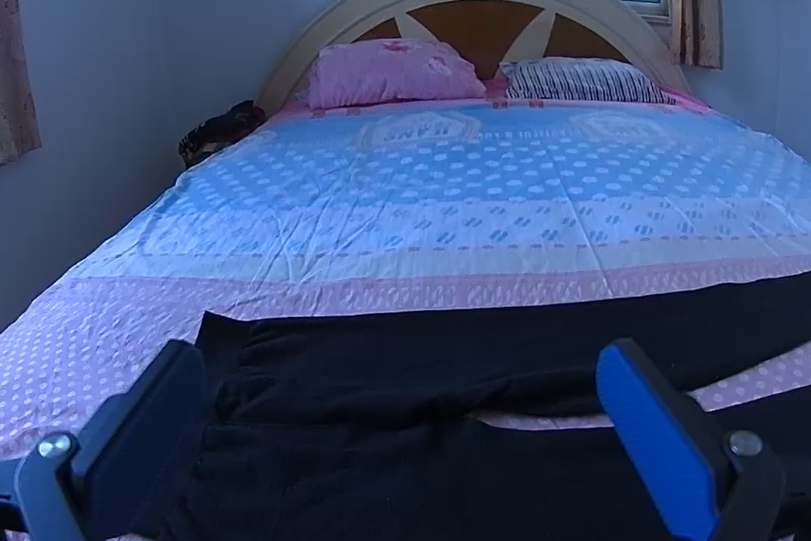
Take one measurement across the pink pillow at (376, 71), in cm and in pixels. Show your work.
True size ≈ 56.6 cm
Opposite edges: (310, 76), (472, 65)
Apparent size = √((472 - 310)² + (76 - 65)²) = 162 px
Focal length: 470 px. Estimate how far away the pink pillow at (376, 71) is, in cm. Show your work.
Distance from the camera = focal length · true size / apparent size = 470 · 56.6 / 162 = 164.2 cm
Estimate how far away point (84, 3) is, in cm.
136.6
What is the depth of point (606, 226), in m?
0.643
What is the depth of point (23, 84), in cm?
107.6
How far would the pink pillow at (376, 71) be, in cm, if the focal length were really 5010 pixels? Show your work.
Distance from the camera = focal length · true size / apparent size = 5010 · 56.6 / 162 = 1750.4 cm
